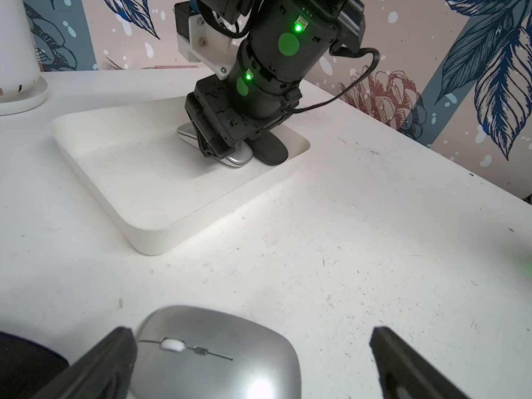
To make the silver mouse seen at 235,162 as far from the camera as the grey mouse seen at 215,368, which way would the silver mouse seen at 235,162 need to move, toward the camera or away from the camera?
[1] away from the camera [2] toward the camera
[2] toward the camera
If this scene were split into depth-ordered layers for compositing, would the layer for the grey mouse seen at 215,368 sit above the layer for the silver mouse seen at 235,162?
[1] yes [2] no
[1] yes
